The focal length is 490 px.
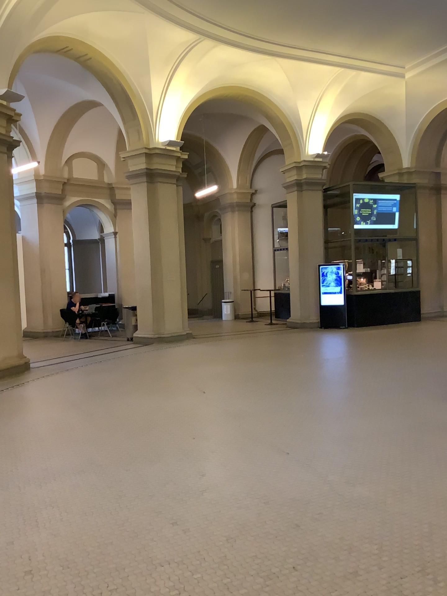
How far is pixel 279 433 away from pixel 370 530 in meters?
1.91

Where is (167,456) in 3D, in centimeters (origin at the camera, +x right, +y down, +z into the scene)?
(-48, 145, 437)

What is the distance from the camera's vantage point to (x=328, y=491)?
141 inches

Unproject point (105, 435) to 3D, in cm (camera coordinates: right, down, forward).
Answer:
(-119, 145, 498)

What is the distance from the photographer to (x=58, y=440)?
4.88 m

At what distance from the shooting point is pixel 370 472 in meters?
3.88

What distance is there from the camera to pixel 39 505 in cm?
352

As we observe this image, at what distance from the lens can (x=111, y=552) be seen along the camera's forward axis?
2.92 meters

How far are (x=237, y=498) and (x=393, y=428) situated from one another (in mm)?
2079

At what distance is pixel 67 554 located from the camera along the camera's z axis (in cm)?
290

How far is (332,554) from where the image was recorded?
2.80 meters

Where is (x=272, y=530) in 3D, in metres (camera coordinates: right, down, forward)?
(0.31, 1.49, 3.08)

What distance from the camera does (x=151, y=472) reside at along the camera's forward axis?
4023mm

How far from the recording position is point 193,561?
2809mm
